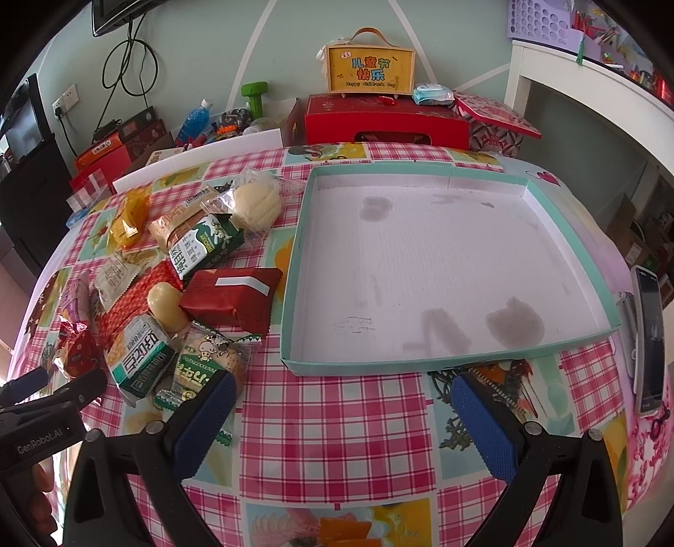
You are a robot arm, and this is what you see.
The range from the camera to the shallow teal-rimmed cardboard tray seen at (295,269) is 202 millimeters.
The range from the camera to pixel (258,349) is 183 millimeters.
The range from the camera to pixel (304,368) is 156 millimeters.
The range from the camera to pixel (216,220) is 213 millimeters.
The range from the camera to pixel (226,349) is 158 millimeters.
The range from the camera to pixel (206,432) is 74 millimeters.
